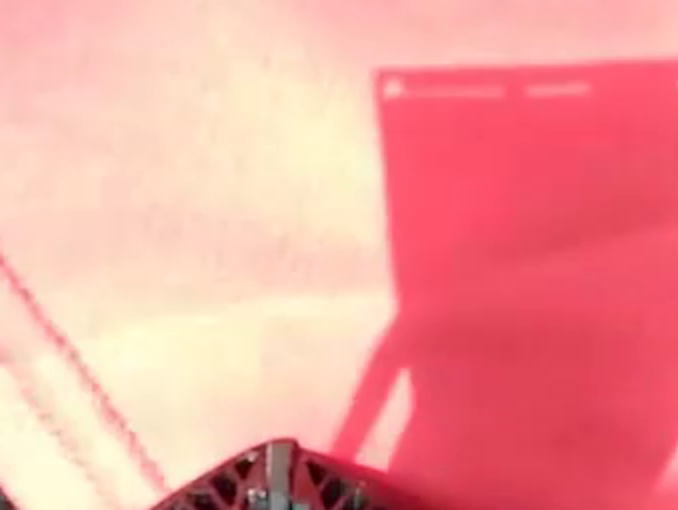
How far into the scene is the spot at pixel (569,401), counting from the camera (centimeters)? 12.9 centimeters
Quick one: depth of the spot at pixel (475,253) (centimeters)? 12.4 centimeters
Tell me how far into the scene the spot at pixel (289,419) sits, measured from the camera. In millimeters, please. 127 millimeters
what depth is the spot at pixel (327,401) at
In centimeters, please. 12.7 centimeters
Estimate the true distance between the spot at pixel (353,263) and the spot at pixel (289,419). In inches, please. 0.9 inches
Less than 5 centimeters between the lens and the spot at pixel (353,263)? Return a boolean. false
